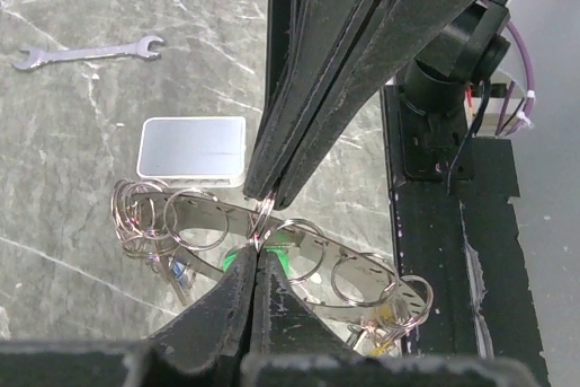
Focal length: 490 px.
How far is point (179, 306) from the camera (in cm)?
43.6
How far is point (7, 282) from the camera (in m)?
0.447
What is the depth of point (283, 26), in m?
0.151
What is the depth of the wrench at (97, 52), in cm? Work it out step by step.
Physical size ≈ 14.4 cm
Edge pixels: (24, 59), (149, 48)
Size in pixels = √((149 - 24)² + (59 - 48)²) = 125 px
Depth = focal length × physical size / size in pixels = 490 × 14.4 / 125 = 56.4 cm
